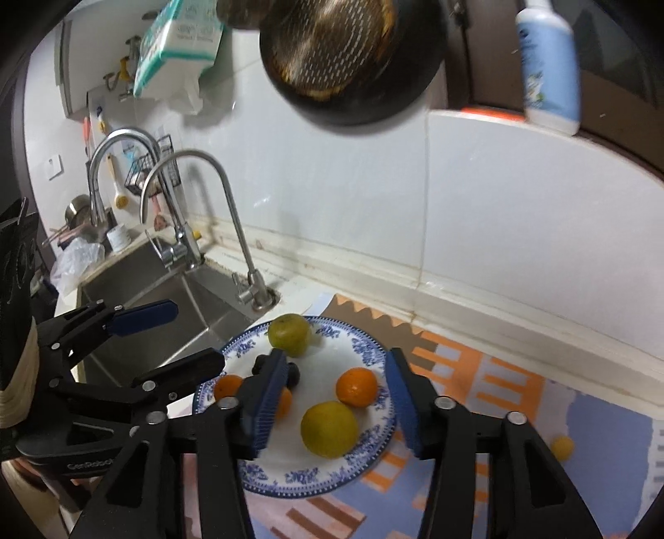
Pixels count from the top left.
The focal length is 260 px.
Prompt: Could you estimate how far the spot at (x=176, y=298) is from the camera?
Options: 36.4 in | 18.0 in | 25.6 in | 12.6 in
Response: 18.0 in

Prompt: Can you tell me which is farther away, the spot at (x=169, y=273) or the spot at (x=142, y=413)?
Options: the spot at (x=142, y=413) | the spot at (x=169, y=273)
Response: the spot at (x=169, y=273)

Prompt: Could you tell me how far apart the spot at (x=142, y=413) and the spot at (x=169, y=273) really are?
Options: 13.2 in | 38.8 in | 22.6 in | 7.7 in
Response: 22.6 in

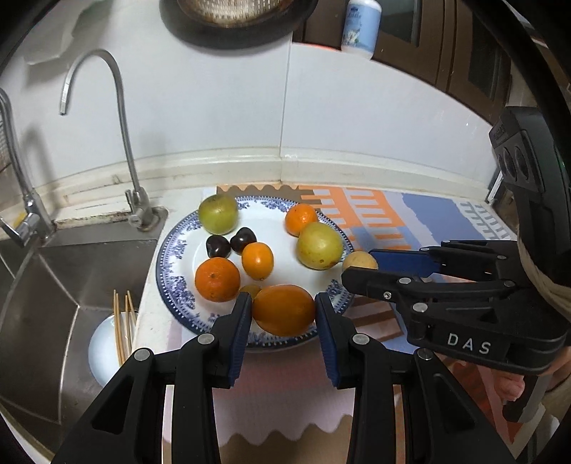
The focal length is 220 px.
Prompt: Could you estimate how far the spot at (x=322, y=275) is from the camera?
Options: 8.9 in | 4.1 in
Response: 8.9 in

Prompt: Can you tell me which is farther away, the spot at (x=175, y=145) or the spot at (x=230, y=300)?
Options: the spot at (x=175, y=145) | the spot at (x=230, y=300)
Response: the spot at (x=175, y=145)

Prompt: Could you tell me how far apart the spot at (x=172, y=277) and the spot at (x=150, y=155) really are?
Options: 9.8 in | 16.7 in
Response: 9.8 in

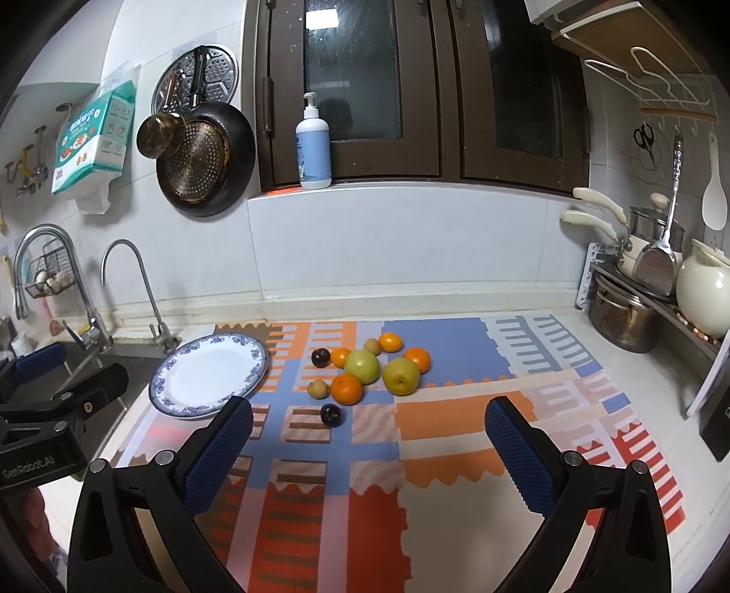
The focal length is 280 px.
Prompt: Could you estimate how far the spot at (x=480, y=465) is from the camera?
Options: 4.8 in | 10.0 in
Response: 10.0 in

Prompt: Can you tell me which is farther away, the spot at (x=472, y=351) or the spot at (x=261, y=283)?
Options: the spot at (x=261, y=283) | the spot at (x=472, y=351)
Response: the spot at (x=261, y=283)

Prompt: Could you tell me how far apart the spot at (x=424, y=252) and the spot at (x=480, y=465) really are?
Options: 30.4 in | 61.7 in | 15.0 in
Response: 15.0 in

